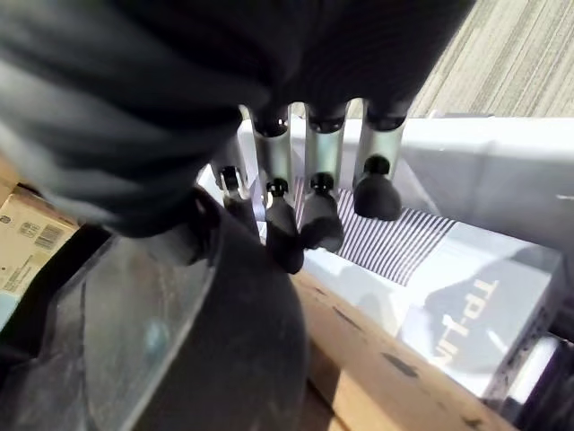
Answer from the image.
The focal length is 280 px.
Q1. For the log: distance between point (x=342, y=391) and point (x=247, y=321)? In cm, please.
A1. roughly 3.9 centimetres

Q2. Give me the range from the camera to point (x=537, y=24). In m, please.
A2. roughly 0.591 metres

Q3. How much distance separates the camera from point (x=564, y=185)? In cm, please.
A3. roughly 13.9 centimetres

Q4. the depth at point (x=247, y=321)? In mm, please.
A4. roughly 89 millimetres

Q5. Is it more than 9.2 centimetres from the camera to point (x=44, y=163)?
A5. no

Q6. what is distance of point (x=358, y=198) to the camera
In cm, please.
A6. roughly 11.3 centimetres

